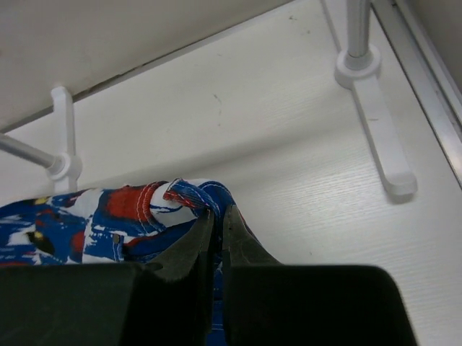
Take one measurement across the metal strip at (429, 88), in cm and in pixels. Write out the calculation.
True size ≈ 3.2 cm
Endpoints: (416, 95), (438, 84)
Size in pixels = √((438 - 416)² + (95 - 84)²) = 25 px
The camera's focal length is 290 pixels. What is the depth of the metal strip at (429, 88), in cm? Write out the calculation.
Distance from the camera = focal length × true size / size in pixels = 290 × 3.2 / 25 = 37.1 cm
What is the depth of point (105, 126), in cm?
53.8
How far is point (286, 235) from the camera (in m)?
0.364
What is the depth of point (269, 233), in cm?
37.2
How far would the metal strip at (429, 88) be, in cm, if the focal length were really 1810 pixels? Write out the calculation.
Distance from the camera = focal length × true size / size in pixels = 1810 × 3.2 / 25 = 231.7 cm
